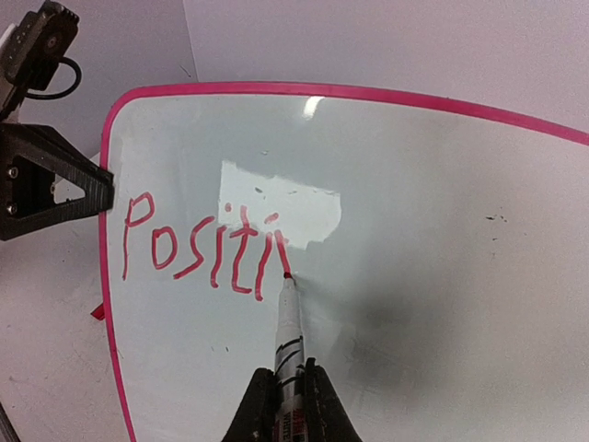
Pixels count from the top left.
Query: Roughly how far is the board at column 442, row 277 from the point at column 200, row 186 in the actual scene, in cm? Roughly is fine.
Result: The estimated distance from the point at column 200, row 186 to the board at column 442, row 277 is 12 centimetres.
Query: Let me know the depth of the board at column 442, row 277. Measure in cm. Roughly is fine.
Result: The camera's distance to the board at column 442, row 277 comes out to 12 centimetres.
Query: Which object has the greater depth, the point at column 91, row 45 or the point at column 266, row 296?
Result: Of the pair the point at column 91, row 45 and the point at column 266, row 296, the one farther out is the point at column 91, row 45.
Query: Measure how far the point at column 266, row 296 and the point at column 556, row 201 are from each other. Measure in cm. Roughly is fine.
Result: distance from the point at column 266, row 296 to the point at column 556, row 201 is roughly 14 centimetres
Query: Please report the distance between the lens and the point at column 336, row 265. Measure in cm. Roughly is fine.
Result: The picture puts the point at column 336, row 265 at a depth of 13 centimetres.
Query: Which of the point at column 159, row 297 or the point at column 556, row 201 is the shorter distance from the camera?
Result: Comparing how far the point at column 159, row 297 and the point at column 556, row 201 are from the camera, the nearer is the point at column 556, row 201.
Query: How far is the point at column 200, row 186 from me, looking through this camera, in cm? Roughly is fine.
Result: The point at column 200, row 186 lies at roughly 14 centimetres from the camera.
